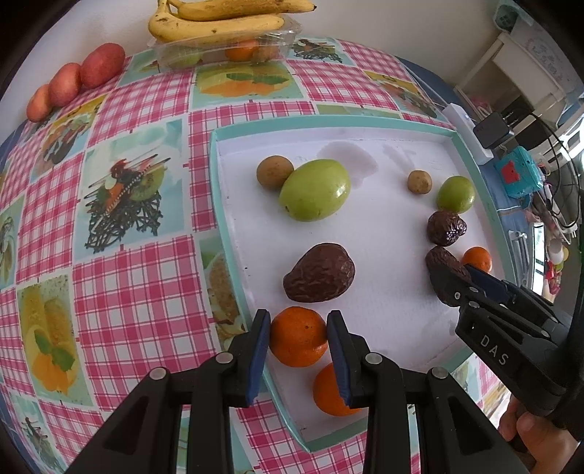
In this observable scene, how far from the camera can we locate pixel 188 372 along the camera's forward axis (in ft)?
0.226

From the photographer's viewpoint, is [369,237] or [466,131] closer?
[369,237]

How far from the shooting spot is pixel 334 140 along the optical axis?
7.30 inches

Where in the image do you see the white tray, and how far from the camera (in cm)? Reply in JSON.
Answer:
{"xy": [215, 182], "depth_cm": 12.8}

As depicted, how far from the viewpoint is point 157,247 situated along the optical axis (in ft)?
0.457

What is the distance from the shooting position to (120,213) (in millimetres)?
137

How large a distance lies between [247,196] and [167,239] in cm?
6.7

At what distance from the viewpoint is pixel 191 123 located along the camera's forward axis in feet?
0.531

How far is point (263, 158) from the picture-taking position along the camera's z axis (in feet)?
0.546

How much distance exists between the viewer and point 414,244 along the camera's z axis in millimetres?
178

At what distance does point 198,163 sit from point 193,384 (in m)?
0.160

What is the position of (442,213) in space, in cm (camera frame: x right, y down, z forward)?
(13.0, -3.8, 16.5)

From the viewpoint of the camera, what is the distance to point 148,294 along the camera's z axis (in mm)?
131

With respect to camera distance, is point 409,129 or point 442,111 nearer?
point 409,129

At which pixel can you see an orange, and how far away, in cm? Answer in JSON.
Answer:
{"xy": [298, 337], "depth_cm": 11.2}

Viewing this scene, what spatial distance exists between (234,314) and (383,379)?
105 millimetres

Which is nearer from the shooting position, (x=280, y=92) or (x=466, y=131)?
(x=280, y=92)

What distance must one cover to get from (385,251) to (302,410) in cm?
13.7

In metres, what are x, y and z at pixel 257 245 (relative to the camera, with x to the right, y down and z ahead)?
(-0.026, -0.007, 0.151)
